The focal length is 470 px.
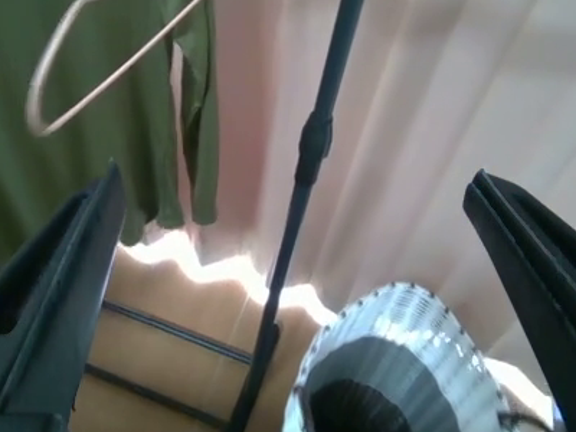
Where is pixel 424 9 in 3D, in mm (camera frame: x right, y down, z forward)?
(209, -318, 719)

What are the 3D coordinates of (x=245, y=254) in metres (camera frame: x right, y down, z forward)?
(-0.116, 0.102, 1.259)

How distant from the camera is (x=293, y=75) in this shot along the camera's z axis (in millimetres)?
846

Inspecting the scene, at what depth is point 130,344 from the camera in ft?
3.52

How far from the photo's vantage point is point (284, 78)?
85.4cm

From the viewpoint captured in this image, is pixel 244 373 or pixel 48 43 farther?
pixel 244 373

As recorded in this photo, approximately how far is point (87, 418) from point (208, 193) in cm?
56.9

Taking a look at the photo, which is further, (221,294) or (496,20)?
(221,294)

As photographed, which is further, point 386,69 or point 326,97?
point 386,69

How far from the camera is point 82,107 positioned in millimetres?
651

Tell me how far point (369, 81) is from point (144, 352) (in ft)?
2.52

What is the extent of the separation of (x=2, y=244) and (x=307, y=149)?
0.56 meters

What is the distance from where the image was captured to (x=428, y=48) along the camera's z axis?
77.4 cm

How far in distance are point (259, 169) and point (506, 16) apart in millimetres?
566

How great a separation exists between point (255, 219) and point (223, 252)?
127mm

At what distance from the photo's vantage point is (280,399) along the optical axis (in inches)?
42.79

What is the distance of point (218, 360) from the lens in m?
1.09

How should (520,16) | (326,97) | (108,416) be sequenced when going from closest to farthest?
(326,97), (520,16), (108,416)

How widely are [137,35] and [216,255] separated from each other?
0.70m

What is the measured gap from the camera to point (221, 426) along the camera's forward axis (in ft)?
3.31

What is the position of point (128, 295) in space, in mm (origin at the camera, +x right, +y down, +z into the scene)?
(-394, 197, 1138)

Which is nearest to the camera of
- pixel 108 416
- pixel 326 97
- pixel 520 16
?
pixel 326 97

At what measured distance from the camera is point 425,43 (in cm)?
76.7
